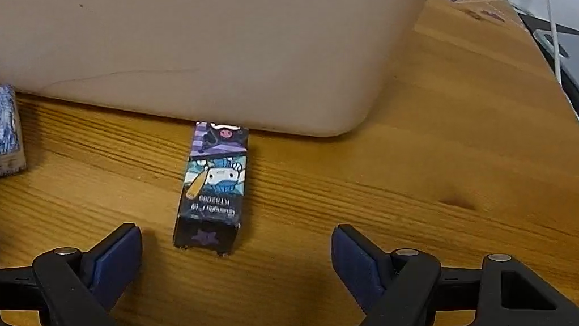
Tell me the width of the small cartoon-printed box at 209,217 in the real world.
Edge to edge, the small cartoon-printed box at 209,217 spans 2.4 centimeters.
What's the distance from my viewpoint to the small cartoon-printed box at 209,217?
The camera sees the small cartoon-printed box at 209,217 at a depth of 15.4 centimeters.
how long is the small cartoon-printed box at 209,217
Measured end to end, the small cartoon-printed box at 209,217 is approximately 5.4 centimeters.
